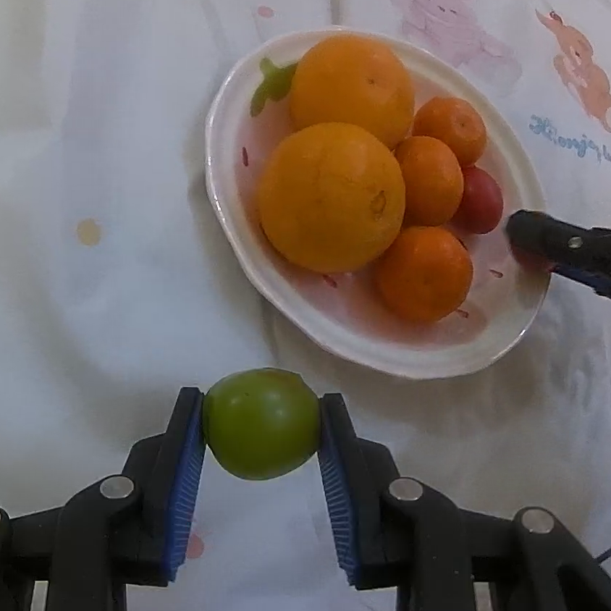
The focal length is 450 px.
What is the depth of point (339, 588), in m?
0.155
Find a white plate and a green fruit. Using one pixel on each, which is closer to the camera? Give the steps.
White plate: pixel (338, 312), depth ≈ 19.3 cm
Green fruit: pixel (262, 416), depth ≈ 10.5 cm
Depths: 10.5 < 19.3
Answer: green fruit
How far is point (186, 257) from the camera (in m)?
0.174
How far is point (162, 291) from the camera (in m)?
0.167
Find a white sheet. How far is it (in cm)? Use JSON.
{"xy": [89, 1], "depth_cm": 17.3}
